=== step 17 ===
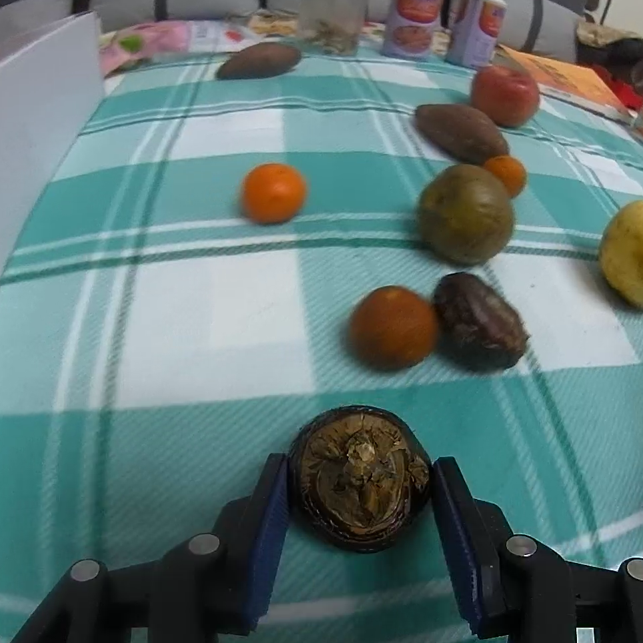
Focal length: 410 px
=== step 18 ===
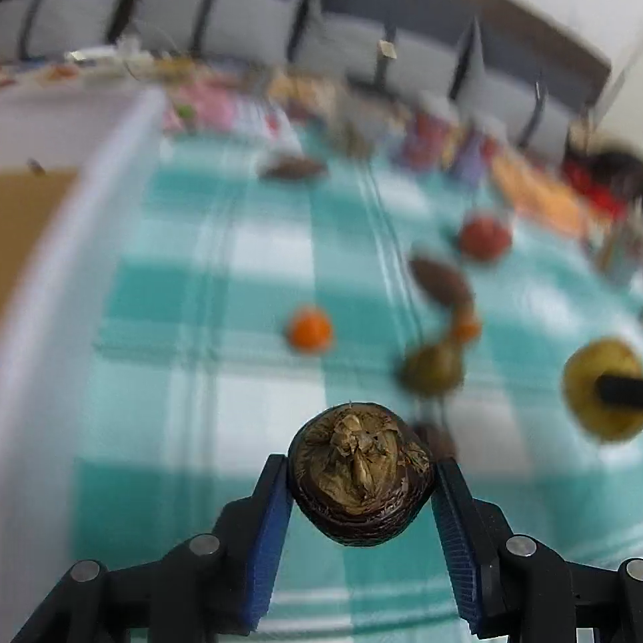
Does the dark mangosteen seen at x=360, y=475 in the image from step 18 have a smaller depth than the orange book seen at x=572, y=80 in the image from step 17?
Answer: yes
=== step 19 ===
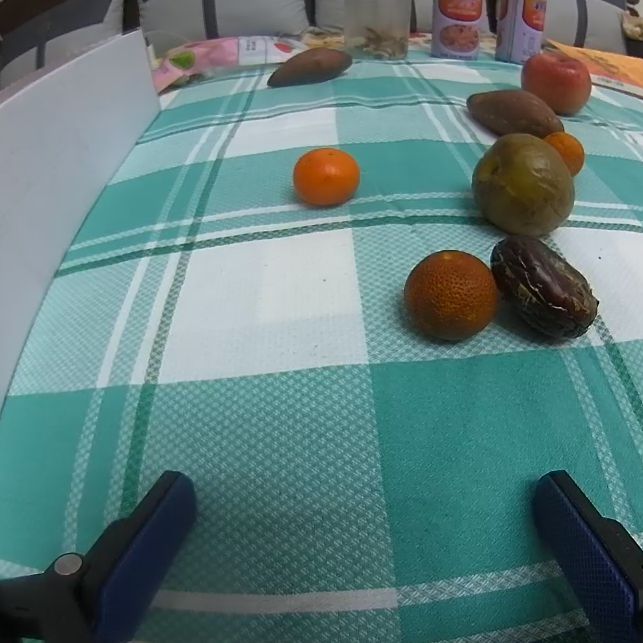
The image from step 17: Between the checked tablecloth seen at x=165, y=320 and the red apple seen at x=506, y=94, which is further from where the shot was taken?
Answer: red apple
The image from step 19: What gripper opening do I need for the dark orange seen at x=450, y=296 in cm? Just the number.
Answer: 3.1
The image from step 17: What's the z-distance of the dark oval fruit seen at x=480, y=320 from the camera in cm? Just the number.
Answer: 14.4
